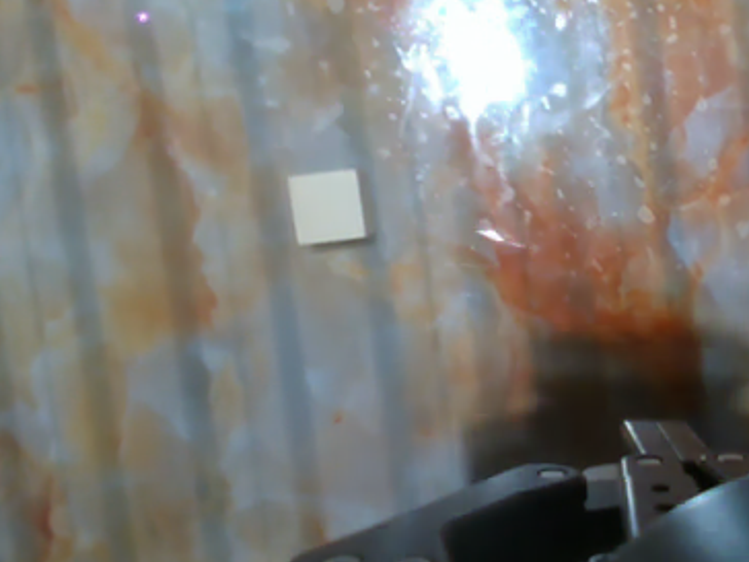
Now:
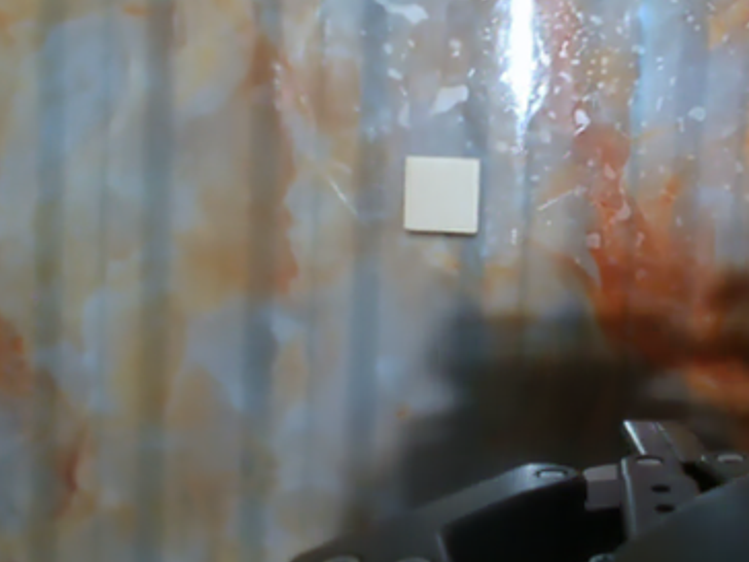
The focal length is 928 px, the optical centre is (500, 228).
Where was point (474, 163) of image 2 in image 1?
[351, 172]
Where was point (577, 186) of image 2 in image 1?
[459, 177]
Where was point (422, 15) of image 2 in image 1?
[287, 44]
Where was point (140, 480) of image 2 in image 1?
[108, 519]
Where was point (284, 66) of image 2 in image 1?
[170, 115]
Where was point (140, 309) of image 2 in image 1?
[80, 362]
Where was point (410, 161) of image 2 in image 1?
[292, 181]
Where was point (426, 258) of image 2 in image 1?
[333, 268]
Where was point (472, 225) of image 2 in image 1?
[361, 230]
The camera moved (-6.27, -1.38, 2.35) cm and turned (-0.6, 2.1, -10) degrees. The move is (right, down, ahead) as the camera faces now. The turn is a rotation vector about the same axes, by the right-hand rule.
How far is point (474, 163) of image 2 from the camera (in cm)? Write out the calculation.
Same point in image 1: (351, 172)
Lens distortion: small
With the camera's turn undone = (351, 172) rotated by (0.6, -2.1, 10) degrees = (329, 134)
Shift in x = 329 - 474 = -145 px
Pixels from centre = 329 - 500 = -171 px
Depth = (focal length * move right - pixels from centre * move ahead) / shift = (928 * (-6.27) - (-171) * 2.35) / (-145) = (-5818.56 - (-401.85)) / (-145) = -5416.71 / (-145) = 37.4 cm
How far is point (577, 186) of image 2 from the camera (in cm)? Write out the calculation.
Same point in image 1: (459, 177)
Lens distortion: small
With the camera's turn undone = (459, 177) rotated by (0.6, -2.1, 10) degrees = (435, 158)
Shift in x = 435 - 577 = -142 px
Pixels from centre = 435 - 500 = -65 px
Depth = (focal length * move right - pixels from centre * move ahead) / shift = (928 * (-6.27) - (-65) * 2.35) / (-142) = (-5818.56 - (-152.75)) / (-142) = -5665.81 / (-142) = 39.9 cm
